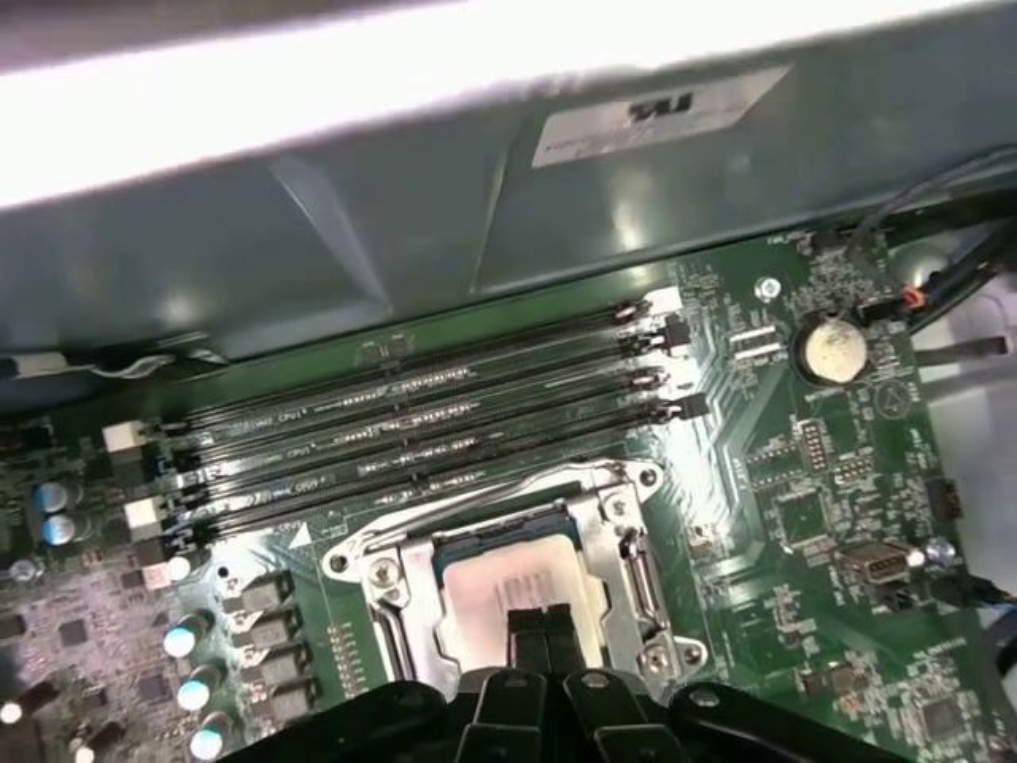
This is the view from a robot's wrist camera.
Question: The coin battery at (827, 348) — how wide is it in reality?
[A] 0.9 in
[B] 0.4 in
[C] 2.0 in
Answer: [A]

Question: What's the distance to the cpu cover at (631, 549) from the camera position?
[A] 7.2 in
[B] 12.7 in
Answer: [A]

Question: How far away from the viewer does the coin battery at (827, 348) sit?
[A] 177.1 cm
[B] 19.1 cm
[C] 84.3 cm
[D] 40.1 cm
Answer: [B]

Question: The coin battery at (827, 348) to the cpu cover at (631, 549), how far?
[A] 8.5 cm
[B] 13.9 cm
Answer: [A]

